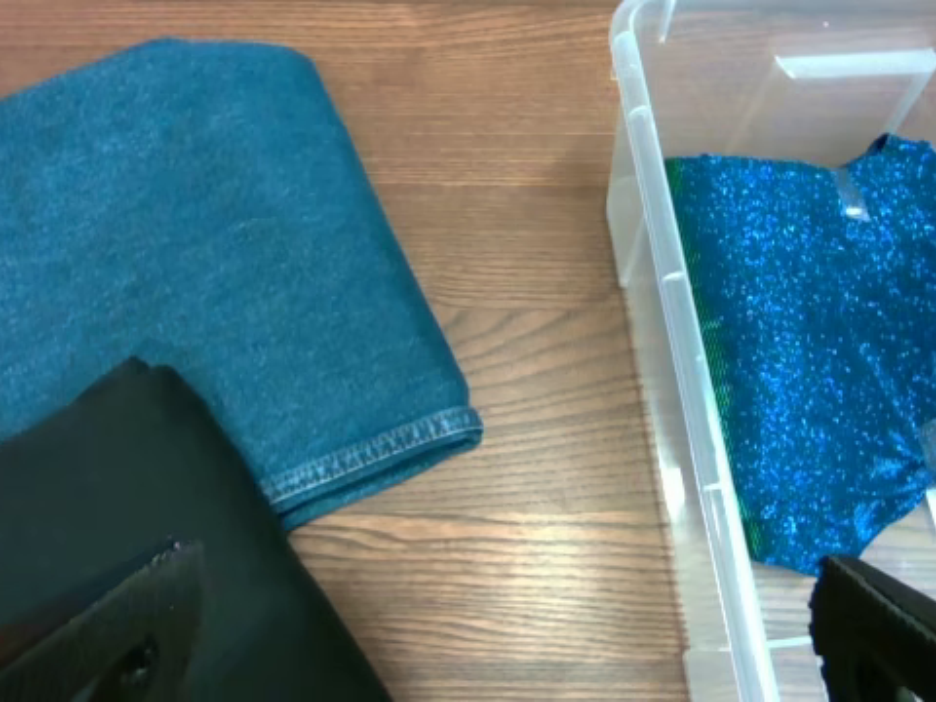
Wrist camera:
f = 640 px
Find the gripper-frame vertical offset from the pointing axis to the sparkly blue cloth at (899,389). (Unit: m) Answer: Down: 0.089 m
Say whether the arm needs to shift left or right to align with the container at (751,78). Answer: Right
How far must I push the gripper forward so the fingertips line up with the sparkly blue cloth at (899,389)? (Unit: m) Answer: ~0.217 m
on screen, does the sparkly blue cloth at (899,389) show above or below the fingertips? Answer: Above
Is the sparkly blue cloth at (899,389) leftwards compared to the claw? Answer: No
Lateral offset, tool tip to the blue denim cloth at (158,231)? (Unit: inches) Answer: Left: 7.3 in
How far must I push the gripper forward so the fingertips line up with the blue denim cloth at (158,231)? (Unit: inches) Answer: ~10.3 in
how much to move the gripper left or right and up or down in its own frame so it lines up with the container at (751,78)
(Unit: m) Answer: Right: 0.133 m, up: 0.055 m
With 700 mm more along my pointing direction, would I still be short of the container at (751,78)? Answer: No
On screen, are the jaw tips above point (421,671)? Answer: Yes
